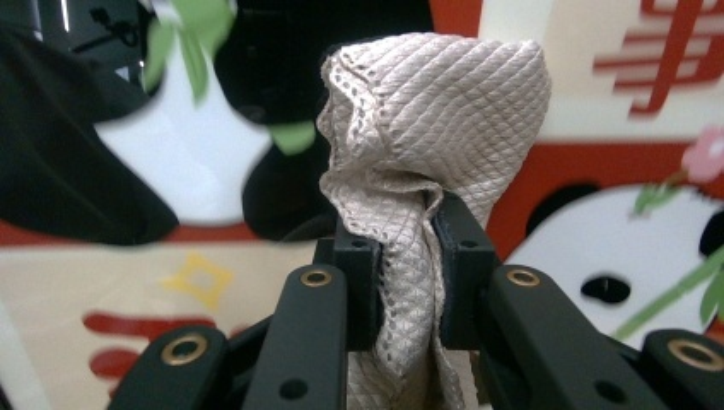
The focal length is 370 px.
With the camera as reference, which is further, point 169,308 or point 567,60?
point 169,308

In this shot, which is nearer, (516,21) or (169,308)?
(516,21)

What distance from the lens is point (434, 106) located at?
79 millimetres

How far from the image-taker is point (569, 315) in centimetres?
6.0

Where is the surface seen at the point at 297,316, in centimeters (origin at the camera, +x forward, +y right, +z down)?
(6.1, -1.0, 1.8)

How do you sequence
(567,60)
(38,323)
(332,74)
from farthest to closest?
(38,323), (567,60), (332,74)

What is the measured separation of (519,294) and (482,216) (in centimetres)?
3.6

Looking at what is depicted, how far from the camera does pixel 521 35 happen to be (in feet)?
0.285

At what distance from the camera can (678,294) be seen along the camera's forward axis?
0.454ft

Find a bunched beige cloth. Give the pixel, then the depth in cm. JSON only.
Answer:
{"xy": [436, 128], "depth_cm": 8.1}

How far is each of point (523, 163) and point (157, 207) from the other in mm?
105

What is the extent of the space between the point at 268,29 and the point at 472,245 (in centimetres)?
7.2

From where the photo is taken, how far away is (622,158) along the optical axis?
0.114m

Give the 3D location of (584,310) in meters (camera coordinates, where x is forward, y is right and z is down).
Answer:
(0.137, 0.083, 0.039)

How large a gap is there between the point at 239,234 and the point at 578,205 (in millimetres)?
108

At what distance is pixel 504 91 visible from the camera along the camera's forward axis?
80 millimetres

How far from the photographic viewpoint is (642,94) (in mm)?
106

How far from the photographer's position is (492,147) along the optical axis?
8.8 cm
